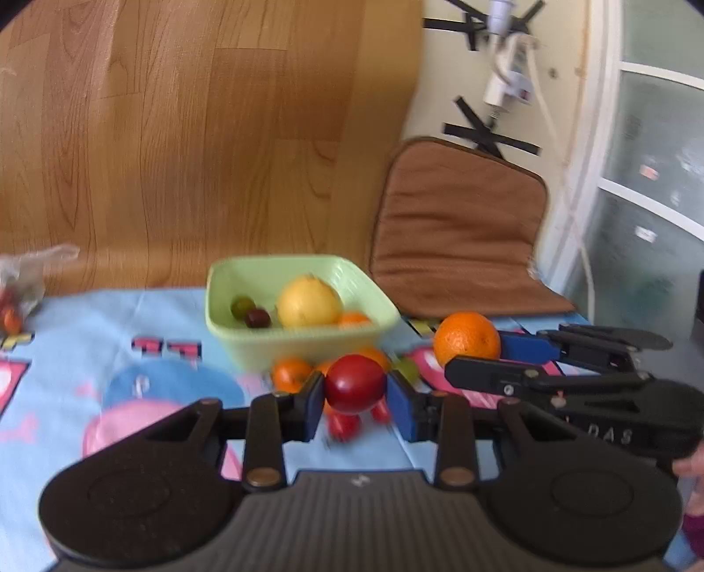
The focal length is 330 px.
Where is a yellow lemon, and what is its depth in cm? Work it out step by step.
Position in the image: (309, 306)
Endpoints: (276, 304), (340, 298)
Apparent span = sqrt((340 - 276)^2 + (304 - 298)^2) = 64 px
Real span ≈ 6.3 cm
Depth = focal length * real span / apparent span = 330 * 6.3 / 64 = 32.5 cm
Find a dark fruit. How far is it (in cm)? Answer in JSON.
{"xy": [258, 317], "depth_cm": 32.1}
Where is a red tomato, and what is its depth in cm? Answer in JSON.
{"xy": [354, 383], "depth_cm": 14.1}
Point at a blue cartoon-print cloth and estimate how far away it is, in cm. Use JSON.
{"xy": [88, 335], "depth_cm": 26.3}
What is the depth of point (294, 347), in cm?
25.8
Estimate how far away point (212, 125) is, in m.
0.33
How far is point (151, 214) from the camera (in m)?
0.37
